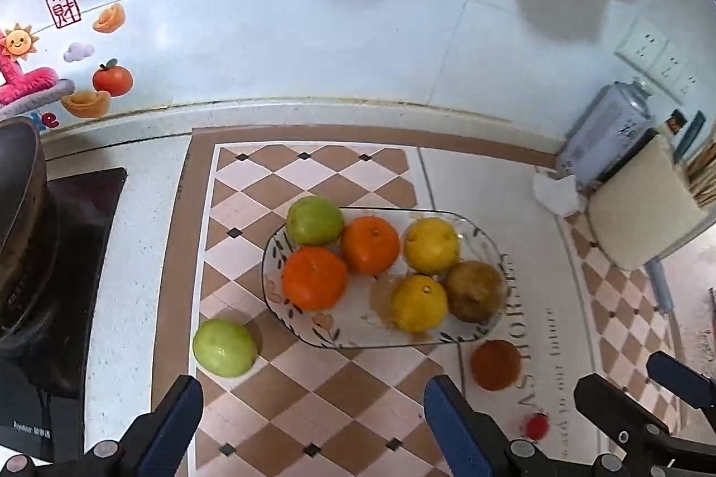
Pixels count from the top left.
- Which edge of the photo, left or right, is the loose green fruit located at column 224, row 346 farther from?
- Right
- If this photo were flipped top to bottom, which half would the loose green fruit located at column 224, row 346 appear in, right or left?
- Left
